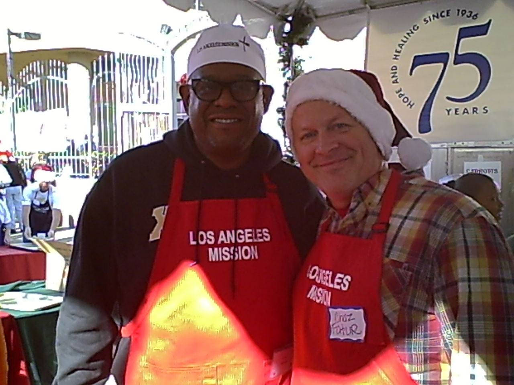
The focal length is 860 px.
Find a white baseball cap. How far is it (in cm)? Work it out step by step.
Pixel: (227, 49)
Edges: (192, 47), (264, 51)
Apparent size = √((264 − 192)² + (51 − 47)²) = 72 px
Real size ≈ 15.9 cm
Distance = focal length × real size / apparent size = 860 × 15.9 / 72 = 189.9 cm
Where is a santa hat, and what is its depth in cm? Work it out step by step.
Pixel: (361, 109)
Edges: (302, 75), (431, 155)
Apparent size = √((431 − 302)² + (155 − 75)²) = 152 px
Real size ≈ 30.7 cm
Distance = focal length × real size / apparent size = 860 × 30.7 / 152 = 173.7 cm
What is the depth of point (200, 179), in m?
1.917
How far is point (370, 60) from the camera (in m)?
3.563
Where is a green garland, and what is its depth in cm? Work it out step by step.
Pixel: (290, 65)
Edges: (284, 159), (294, 15)
Apparent size = √((294 − 284)² + (159 − 15)²) = 144 px
Real size ≈ 61.4 cm
Distance = focal length × real size / apparent size = 860 × 61.4 / 144 = 366.7 cm
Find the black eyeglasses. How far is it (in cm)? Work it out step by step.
Pixel: (218, 87)
Edges: (191, 87), (258, 90)
Apparent size = √((258 − 191)² + (90 − 87)²) = 67 px
Real size ≈ 14.9 cm
Distance = focal length × real size / apparent size = 860 × 14.9 / 67 = 191.3 cm
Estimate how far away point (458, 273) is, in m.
1.545
